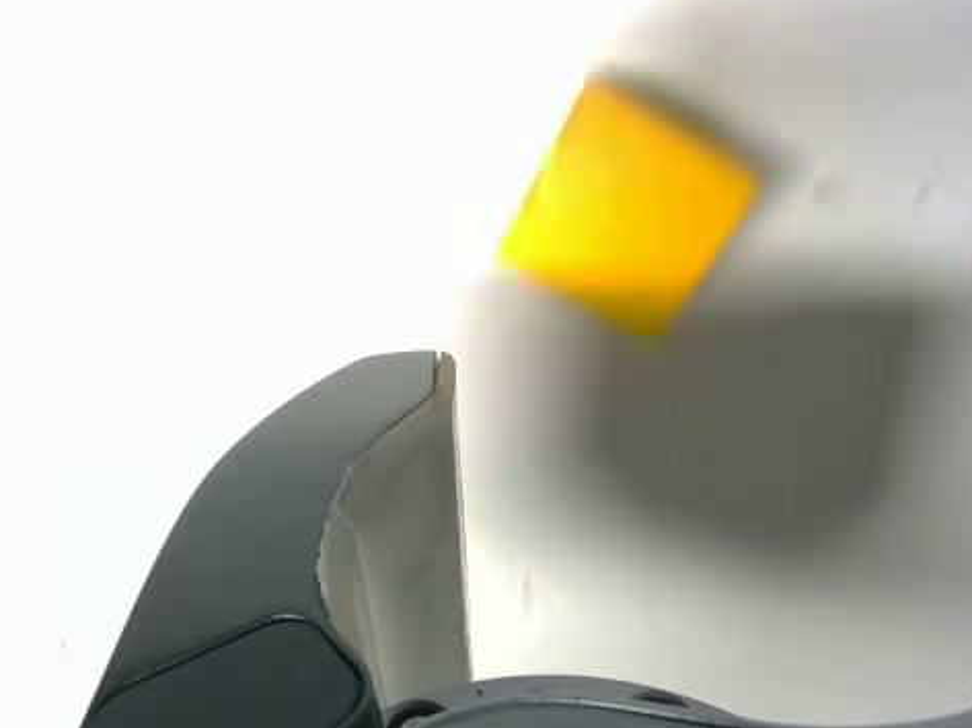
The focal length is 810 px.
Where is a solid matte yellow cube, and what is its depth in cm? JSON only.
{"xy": [631, 208], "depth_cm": 16.4}
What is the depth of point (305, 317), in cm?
23.1
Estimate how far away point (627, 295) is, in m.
0.171
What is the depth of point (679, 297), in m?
0.171
